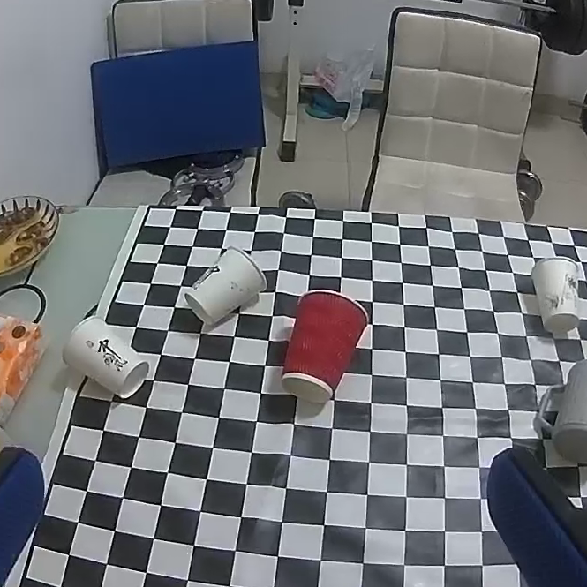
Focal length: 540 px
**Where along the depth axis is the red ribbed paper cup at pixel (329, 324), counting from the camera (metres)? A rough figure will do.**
About 0.62 metres.

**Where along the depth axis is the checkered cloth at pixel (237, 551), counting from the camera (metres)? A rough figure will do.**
About 0.51 metres.

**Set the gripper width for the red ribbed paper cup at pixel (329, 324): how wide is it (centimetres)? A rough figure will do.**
About 7 centimetres.

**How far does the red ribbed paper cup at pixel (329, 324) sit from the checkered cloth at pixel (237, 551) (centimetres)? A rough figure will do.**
About 27 centimetres.

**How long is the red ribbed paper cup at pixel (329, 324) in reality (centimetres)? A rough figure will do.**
About 13 centimetres.

